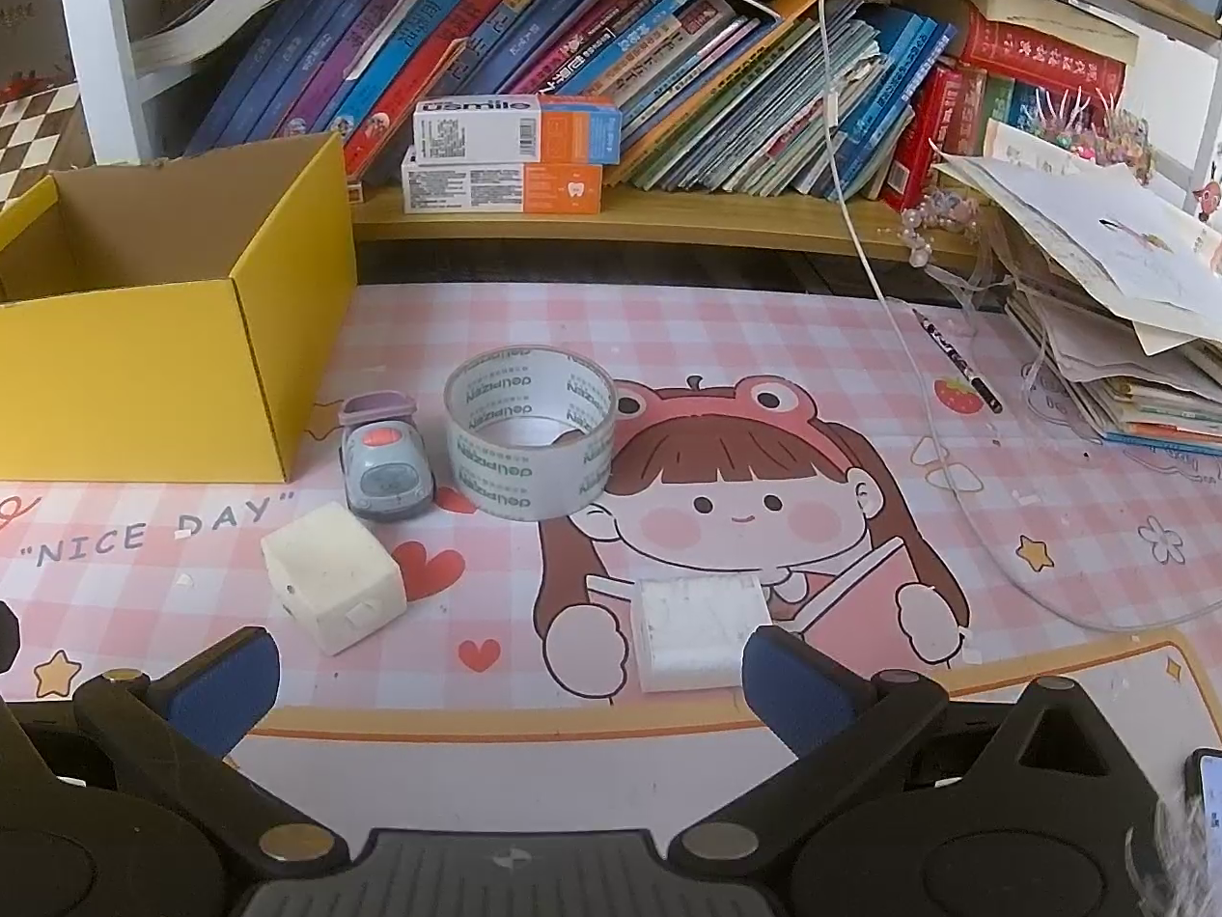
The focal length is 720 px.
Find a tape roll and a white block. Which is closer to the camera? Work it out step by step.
Tape roll: at (512, 404), depth: about 38.7 cm
White block: at (335, 578), depth: about 27.6 cm
Compare the depths: 27.6 < 38.7
Closer to the camera: white block
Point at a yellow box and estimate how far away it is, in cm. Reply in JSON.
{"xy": [147, 321], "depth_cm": 28.8}
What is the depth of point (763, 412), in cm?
39.8
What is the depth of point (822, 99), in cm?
48.8
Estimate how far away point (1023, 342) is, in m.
0.470
